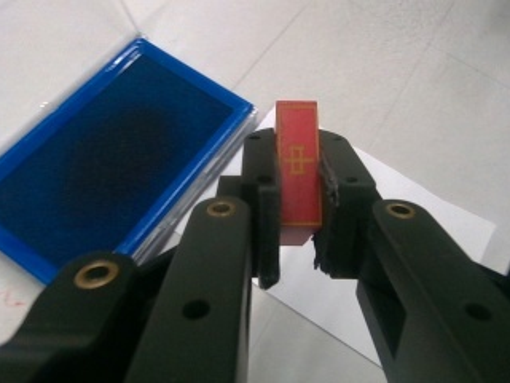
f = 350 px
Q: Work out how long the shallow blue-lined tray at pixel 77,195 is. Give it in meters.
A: close to 0.131 m
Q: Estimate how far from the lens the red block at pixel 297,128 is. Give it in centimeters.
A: Somewhere near 10.4 cm.
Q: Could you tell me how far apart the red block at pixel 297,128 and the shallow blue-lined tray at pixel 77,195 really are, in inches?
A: I'd say 4.7 in.
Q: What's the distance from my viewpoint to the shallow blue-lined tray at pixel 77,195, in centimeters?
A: Looks like 16.6 cm.
